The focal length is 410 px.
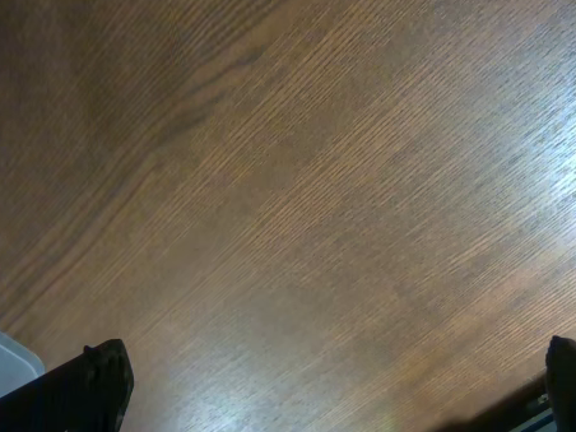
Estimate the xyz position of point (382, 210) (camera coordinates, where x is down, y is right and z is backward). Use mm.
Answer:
(-3, 63, -269)

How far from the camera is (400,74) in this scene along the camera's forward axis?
0.23 metres

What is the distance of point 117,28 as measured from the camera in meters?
0.25

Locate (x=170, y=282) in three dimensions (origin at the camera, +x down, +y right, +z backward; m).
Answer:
(0.048, -0.085, -0.313)

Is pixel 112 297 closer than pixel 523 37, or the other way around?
pixel 523 37

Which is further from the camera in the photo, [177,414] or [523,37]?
[177,414]

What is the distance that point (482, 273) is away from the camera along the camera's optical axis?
27.6cm

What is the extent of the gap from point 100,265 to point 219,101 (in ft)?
0.51

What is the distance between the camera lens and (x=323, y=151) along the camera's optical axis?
10.20 inches

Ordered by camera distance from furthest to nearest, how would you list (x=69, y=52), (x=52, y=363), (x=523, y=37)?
(x=52, y=363)
(x=69, y=52)
(x=523, y=37)

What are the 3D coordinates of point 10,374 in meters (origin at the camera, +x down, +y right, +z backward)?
(0.124, -0.216, -0.347)

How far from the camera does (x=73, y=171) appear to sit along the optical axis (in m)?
0.29

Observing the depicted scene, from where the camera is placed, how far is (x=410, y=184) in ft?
0.85

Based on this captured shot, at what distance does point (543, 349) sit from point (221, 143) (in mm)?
278

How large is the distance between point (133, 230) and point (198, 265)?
51mm

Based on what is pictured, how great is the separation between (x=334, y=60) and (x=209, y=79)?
0.08m

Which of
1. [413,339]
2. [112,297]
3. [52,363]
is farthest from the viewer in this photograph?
[52,363]

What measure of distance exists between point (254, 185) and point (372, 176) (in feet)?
0.25

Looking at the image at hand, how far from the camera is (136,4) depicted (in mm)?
242

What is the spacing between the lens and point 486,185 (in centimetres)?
25.2

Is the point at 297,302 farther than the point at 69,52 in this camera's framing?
Yes

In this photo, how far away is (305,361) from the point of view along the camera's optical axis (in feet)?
1.07

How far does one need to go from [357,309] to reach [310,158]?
11.7 centimetres
